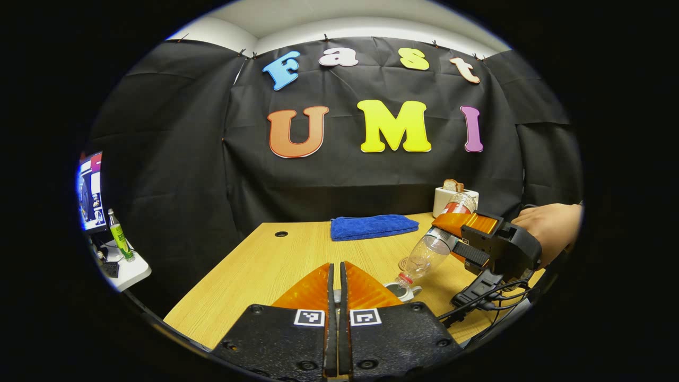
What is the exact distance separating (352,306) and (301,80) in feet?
3.281

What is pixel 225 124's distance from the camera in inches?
26.74

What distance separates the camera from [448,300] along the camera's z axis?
207 mm

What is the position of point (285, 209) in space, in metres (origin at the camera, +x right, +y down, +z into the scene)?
(-0.253, 0.088, 0.755)

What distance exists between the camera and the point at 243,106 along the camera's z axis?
0.687m

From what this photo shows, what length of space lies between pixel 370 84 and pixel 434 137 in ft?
1.406

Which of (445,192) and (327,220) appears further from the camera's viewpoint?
(327,220)

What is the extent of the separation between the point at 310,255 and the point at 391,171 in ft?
1.671

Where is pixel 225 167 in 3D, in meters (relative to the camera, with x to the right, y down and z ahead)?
(-0.576, -0.146, 0.700)

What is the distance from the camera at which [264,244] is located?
49.5 cm

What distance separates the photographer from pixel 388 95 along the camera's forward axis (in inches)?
25.76

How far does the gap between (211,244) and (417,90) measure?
131.9 cm

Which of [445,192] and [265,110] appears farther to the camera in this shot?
[265,110]

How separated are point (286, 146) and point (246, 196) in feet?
1.116

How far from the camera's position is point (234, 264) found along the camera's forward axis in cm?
35.0

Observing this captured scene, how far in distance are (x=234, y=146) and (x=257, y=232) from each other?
1.623 ft

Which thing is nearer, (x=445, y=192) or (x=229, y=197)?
(x=445, y=192)

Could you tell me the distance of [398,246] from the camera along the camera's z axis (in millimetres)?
475

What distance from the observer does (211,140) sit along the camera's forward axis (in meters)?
0.612

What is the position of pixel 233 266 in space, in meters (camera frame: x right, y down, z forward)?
(-0.281, 0.221, 0.340)

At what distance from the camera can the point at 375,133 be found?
68.9 centimetres
